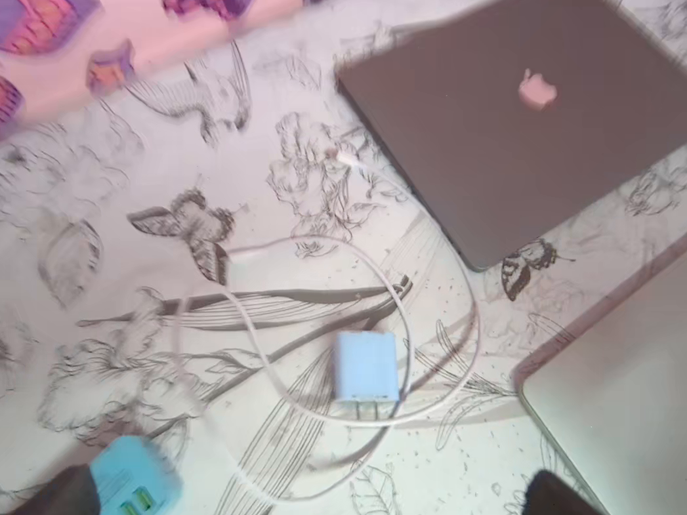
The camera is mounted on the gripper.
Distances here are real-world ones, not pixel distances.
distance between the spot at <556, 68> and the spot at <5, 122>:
52.2 centimetres
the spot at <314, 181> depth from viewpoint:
37.8 centimetres
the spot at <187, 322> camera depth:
32.2 centimetres
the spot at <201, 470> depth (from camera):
28.9 centimetres
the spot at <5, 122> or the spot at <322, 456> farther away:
The spot at <5, 122>
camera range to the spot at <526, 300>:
35.7 centimetres
